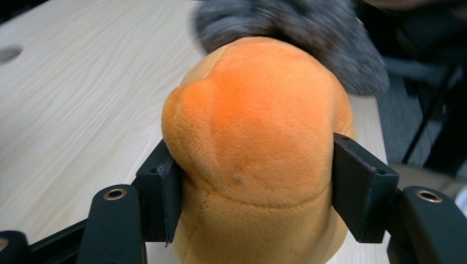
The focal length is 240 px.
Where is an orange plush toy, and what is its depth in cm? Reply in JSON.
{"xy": [257, 108], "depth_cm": 7.5}
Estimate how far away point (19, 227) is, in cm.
18.8
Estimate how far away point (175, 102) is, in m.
0.078
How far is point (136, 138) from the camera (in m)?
0.244
